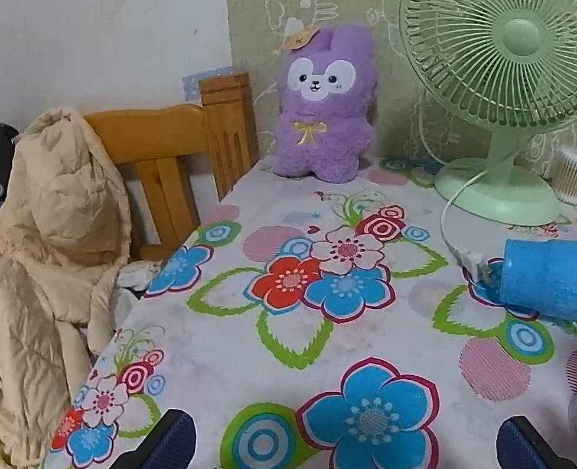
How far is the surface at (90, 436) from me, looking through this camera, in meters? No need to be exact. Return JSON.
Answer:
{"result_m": 0.20}
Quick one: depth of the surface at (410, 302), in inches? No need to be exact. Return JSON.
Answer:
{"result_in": 11}
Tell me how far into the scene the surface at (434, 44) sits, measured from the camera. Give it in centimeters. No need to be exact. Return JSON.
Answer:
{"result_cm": 29}
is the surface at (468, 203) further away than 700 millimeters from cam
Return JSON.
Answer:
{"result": false}
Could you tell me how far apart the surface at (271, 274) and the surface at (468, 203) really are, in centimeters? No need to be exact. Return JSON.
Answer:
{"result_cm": 25}
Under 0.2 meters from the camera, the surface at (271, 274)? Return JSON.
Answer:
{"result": false}
